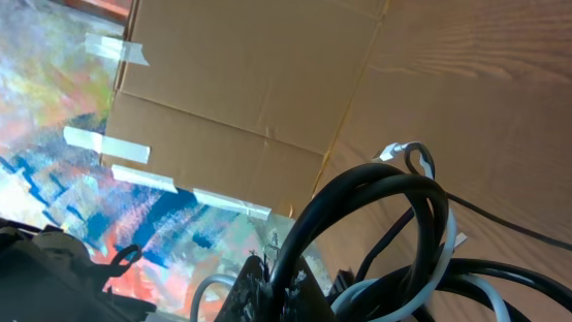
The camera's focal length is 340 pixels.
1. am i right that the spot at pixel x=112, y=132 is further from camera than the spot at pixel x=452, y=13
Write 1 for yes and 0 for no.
1
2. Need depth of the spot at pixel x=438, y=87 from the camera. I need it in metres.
0.549 metres
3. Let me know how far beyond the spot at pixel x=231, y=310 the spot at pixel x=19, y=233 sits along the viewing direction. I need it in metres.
0.078 metres
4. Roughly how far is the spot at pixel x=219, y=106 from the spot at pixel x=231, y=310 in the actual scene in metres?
0.854 metres
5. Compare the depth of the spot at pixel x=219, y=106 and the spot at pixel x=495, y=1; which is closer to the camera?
the spot at pixel x=495, y=1
